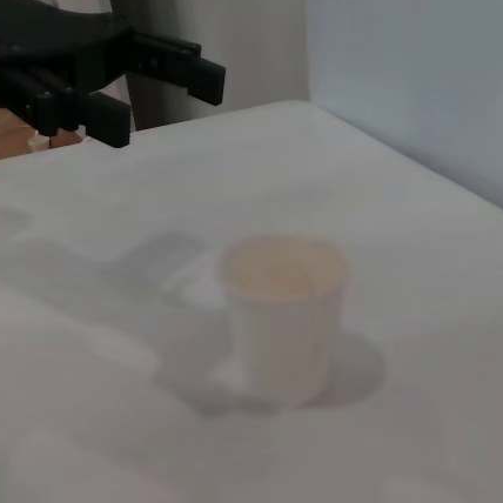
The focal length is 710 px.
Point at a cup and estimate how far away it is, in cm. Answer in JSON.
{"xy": [282, 280], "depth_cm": 42.5}
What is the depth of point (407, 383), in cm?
43.1
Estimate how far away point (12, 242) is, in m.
0.599
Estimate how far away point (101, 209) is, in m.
0.649
